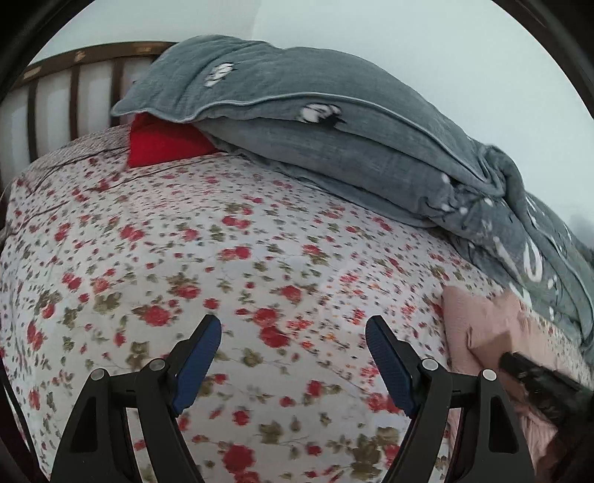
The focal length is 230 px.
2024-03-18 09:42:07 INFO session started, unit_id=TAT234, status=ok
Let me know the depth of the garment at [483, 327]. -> approx. 7.2 in
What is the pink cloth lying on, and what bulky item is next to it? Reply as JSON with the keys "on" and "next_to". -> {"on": "floral bed sheet", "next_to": "grey-blue bedding"}
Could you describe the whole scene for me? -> A bed with a white sheet printed with red flowers fills most of the view, with a grey-blue bundle of bedding lying along the wall and something red at the far end. A pink cloth lies near the right side, and dark gripper fingers reach in from the bottom. A wooden slatted headboard stands at the far left against a pale wall.
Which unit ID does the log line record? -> TAT234
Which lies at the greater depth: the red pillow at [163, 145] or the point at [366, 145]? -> the red pillow at [163, 145]
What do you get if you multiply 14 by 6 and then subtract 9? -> The result is 75.
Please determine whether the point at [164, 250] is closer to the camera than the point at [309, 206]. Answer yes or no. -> yes
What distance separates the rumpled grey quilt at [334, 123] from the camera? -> approx. 12.6 in
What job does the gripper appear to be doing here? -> It seems to be handling or tidying a pink piece of cloth on a bed.
